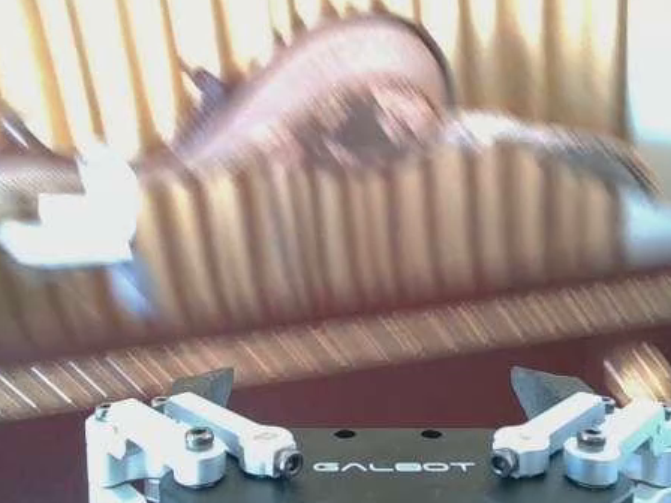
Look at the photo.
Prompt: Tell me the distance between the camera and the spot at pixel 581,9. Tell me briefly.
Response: Approximately 2.41 m.

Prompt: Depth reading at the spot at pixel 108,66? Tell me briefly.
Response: Roughly 2.27 m.

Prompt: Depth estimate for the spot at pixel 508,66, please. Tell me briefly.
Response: It's about 2.46 m away.

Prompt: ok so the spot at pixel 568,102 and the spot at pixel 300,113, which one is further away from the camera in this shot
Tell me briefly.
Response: The spot at pixel 568,102, I'd say.

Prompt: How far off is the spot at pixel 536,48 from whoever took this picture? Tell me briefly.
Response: The spot at pixel 536,48 sits about 2.44 m away.

